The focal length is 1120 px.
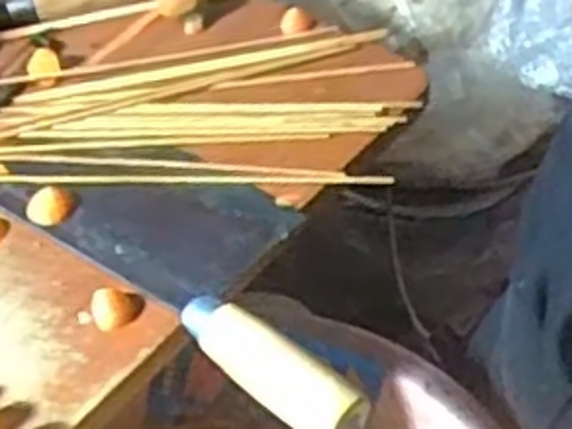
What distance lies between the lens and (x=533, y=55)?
2.623ft

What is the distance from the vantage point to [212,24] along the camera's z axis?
707mm

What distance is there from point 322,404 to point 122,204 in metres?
0.171

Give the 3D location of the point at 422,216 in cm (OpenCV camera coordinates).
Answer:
(10.3, 0.1, 84.1)

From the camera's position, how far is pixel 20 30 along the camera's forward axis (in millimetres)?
705

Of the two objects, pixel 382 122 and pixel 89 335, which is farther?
pixel 382 122

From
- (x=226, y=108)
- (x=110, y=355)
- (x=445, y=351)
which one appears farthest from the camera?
(x=445, y=351)

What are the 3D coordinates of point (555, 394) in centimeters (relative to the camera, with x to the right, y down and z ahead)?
(11.6, 7.8, 48.5)

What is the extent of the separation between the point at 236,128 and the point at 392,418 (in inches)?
7.65

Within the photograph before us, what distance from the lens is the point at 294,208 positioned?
598 mm

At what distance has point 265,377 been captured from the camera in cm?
52.1

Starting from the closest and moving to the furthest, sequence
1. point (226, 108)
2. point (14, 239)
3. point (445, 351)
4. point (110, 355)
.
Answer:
1. point (110, 355)
2. point (14, 239)
3. point (226, 108)
4. point (445, 351)

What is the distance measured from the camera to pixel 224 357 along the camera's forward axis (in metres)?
0.535

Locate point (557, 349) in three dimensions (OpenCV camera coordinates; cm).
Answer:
(10.3, 5.1, 42.7)

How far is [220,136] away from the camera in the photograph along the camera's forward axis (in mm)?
639

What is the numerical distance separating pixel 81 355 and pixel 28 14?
266mm

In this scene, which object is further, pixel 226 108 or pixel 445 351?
pixel 445 351

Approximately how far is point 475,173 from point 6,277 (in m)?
0.385

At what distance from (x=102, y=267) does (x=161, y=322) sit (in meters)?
0.047

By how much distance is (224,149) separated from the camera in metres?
0.628

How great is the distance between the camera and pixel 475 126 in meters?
0.821

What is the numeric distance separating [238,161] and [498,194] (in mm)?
295

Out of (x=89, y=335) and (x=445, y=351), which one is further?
(x=445, y=351)
